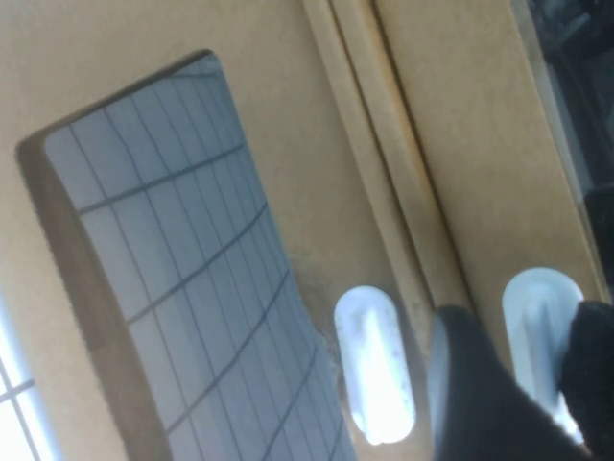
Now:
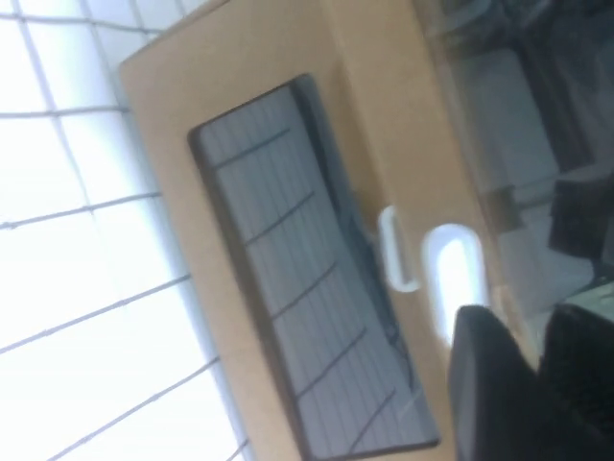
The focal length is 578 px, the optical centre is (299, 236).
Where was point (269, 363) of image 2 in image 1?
out of view
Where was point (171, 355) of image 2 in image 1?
out of view
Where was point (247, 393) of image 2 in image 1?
out of view
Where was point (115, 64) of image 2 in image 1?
out of view
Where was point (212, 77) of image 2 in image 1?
[51, 53]
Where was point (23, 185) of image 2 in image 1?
out of view
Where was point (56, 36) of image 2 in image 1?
out of view
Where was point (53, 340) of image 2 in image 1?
out of view
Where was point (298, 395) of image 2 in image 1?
out of view
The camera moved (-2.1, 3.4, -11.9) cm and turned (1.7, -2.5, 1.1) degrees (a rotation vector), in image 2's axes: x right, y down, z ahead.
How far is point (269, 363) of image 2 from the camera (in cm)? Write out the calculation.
Same point in image 1: out of view, so can't triangulate
Depth by eye ≈ 30.4 cm
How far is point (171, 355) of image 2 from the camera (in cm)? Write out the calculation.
Same point in image 1: out of view, so can't triangulate
Depth by eye ≈ 29.9 cm
